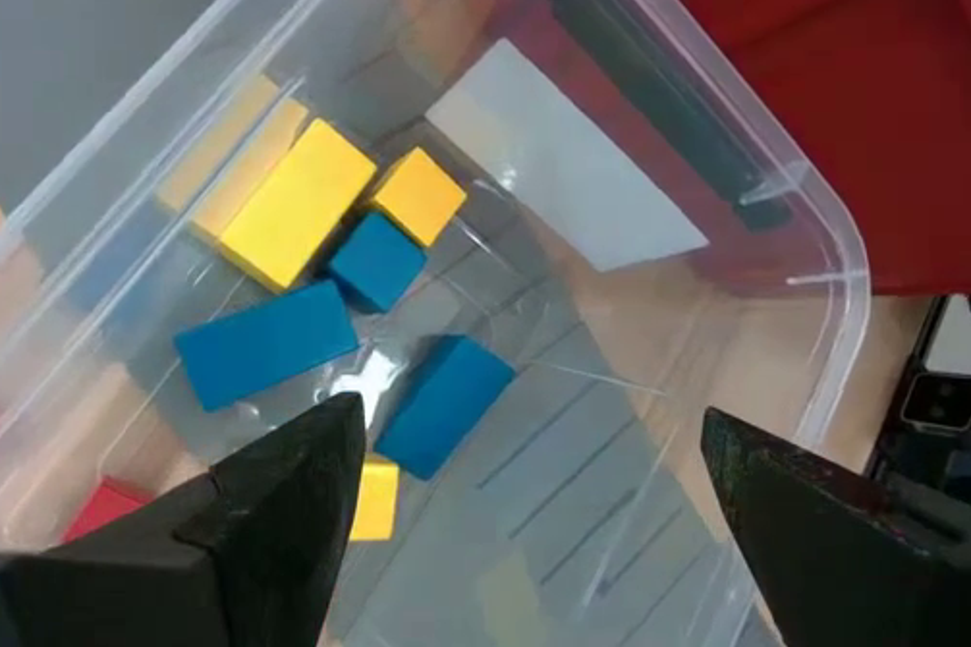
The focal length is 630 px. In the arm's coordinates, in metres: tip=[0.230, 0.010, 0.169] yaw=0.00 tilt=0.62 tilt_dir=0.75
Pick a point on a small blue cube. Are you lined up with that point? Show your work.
Small blue cube: pixel (377, 263)
Where the gripper would land, going straight down: (303, 378)
Error right in the image ≈ 0.023 m
Error up in the image ≈ 0.048 m
Image right, in the arm's axes = (cos(yaw), sin(yaw)) = (cos(0.00), sin(0.00)) = (1.000, 0.000)
Image up, in the arm's axes = (-sin(yaw), cos(yaw)) = (0.000, 1.000)
Move = error right × image right + error up × image up = 0.023 × (1.000, 0.000) + 0.048 × (0.000, 1.000) = (0.023, 0.048) m
New position = tip + move = (0.230, 0.010) + (0.023, 0.048) = (0.253, 0.058) m
Distance to move = √(0.023² + 0.048²) = 0.053 m
Lined up (within 0.02 m)? 0.053 ≥ 0.02, so no
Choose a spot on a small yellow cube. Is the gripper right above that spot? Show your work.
Small yellow cube: pixel (419, 194)
Where the gripper would land, going straight down: (303, 378)
Error right in the image ≈ 0.043 m
Error up in the image ≈ 0.080 m
Image right, in the arm's axes = (cos(yaw), sin(yaw)) = (cos(0.00), sin(0.00)) = (1.000, 0.000)
Image up, in the arm's axes = (-sin(yaw), cos(yaw)) = (0.000, 1.000)
Move = error right × image right + error up × image up = 0.043 × (1.000, 0.000) + 0.080 × (0.000, 1.000) = (0.043, 0.080) m
New position = tip + move = (0.230, 0.010) + (0.043, 0.080) = (0.273, 0.090) m
Distance to move = √(0.043² + 0.080²) = 0.091 m
Lined up (within 0.02 m)? 0.091 ≥ 0.02, so no
